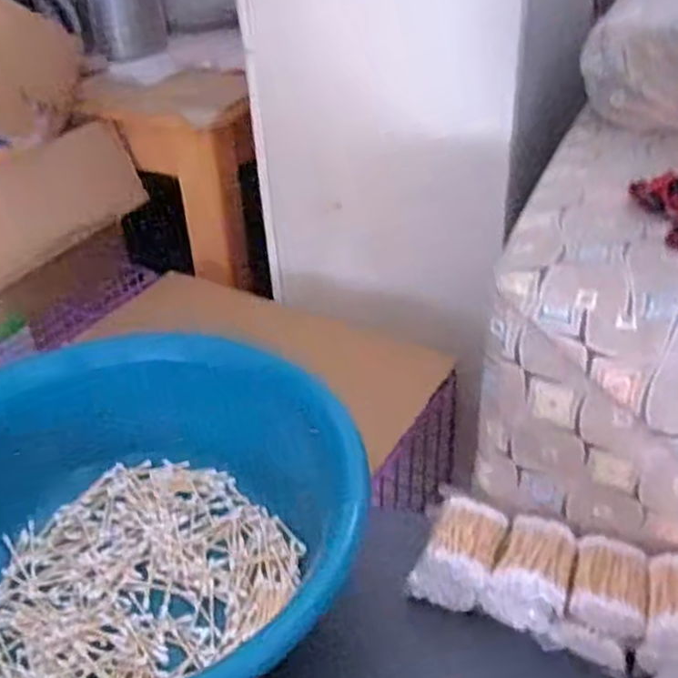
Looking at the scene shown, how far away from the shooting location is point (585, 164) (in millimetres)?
684

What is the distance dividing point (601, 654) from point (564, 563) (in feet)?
0.240

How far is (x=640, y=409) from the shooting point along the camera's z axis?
0.525m

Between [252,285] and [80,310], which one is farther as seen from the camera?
[252,285]

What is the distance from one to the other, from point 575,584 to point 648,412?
0.164 meters

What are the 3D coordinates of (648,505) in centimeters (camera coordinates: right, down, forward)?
(25.2, 13.5, 59.4)

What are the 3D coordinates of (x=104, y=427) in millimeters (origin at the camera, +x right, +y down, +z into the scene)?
(-245, 92, 754)

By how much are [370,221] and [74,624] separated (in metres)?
0.550

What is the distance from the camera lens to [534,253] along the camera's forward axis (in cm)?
56.1

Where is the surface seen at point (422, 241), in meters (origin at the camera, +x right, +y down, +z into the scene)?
(0.101, -0.118, 0.881)

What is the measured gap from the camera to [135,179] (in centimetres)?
111.0

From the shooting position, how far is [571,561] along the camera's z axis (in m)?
0.610

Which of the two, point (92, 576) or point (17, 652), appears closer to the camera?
point (17, 652)

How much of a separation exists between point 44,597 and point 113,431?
7.22 inches

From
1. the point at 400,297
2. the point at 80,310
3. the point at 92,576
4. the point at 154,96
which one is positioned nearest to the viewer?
the point at 92,576

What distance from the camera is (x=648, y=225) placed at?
1.883ft

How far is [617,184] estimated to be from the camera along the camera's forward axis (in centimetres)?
63.5

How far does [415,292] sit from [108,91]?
620 mm

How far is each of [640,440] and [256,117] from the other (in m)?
0.584

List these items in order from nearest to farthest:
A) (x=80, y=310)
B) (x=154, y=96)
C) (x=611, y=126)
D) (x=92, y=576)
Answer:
(x=92, y=576) < (x=611, y=126) < (x=80, y=310) < (x=154, y=96)

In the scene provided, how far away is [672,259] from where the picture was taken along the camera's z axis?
1.745ft

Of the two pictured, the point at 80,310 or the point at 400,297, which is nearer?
the point at 400,297

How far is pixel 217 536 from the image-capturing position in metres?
0.679
